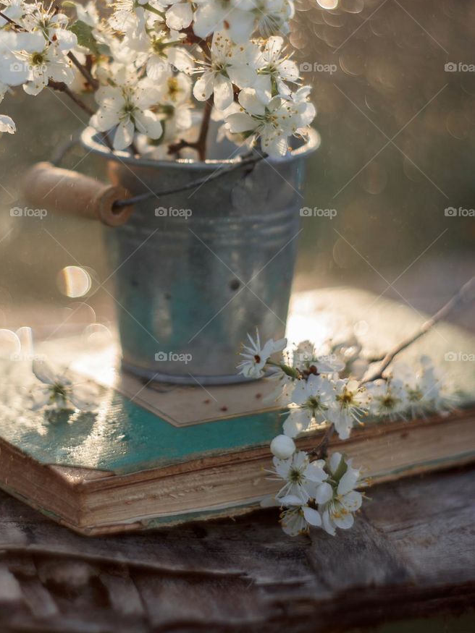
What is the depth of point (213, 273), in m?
0.709
